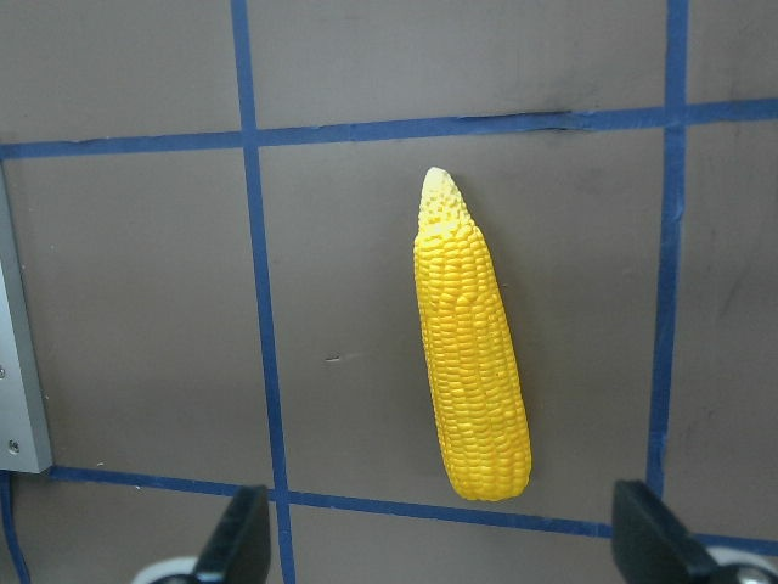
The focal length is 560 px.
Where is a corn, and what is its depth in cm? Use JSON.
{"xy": [466, 335], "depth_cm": 29.0}
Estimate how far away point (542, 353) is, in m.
0.328
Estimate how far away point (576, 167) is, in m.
0.302
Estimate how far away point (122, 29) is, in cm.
34.6
